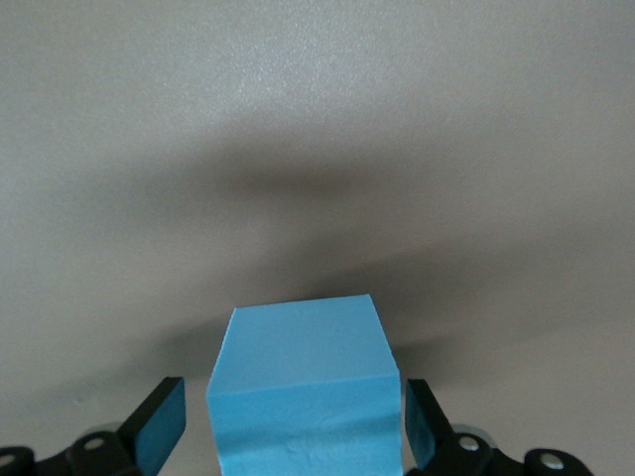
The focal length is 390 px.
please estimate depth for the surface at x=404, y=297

174 millimetres

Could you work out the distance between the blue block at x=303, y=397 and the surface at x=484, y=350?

107 millimetres

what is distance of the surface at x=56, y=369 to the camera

174 millimetres

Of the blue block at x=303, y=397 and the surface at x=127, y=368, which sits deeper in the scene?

the surface at x=127, y=368

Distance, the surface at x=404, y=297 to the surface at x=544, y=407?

102 millimetres

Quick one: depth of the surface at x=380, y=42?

141 millimetres

